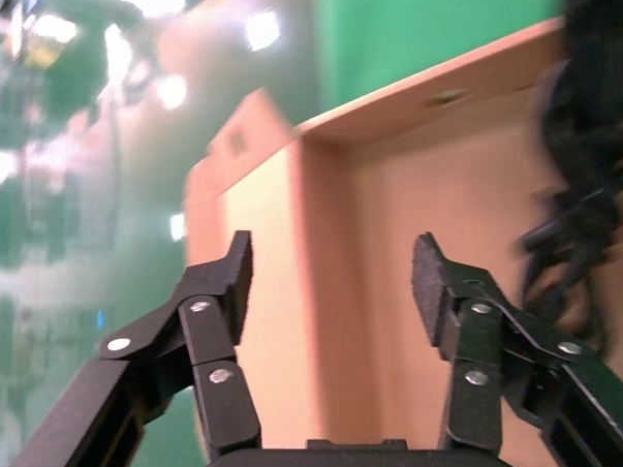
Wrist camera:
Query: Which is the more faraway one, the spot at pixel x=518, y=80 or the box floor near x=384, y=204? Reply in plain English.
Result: The box floor near x=384, y=204 sits farther back.
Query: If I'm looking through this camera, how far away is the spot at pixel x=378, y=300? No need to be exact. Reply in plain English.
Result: Approximately 31 cm.
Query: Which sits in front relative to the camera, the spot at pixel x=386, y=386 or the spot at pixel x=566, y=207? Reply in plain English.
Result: It's the spot at pixel x=566, y=207.
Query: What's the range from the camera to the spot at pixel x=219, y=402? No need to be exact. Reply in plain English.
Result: Somewhere near 9 cm.
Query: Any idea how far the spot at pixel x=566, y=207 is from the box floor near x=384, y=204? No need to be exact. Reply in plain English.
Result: Around 14 cm.
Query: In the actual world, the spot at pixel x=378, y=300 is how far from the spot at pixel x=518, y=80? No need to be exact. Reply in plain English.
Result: Estimated: 16 cm.
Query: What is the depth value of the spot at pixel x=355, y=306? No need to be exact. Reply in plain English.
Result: 31 cm from the camera.
